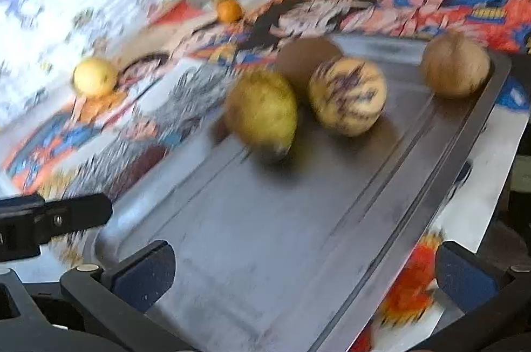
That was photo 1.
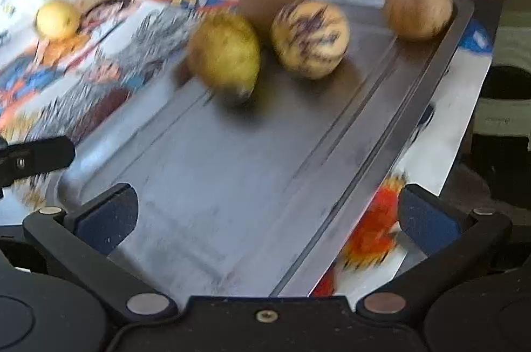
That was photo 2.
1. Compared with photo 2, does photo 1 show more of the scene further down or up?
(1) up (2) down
1
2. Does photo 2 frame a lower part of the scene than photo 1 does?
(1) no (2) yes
2
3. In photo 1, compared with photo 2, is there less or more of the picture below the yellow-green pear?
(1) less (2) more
1
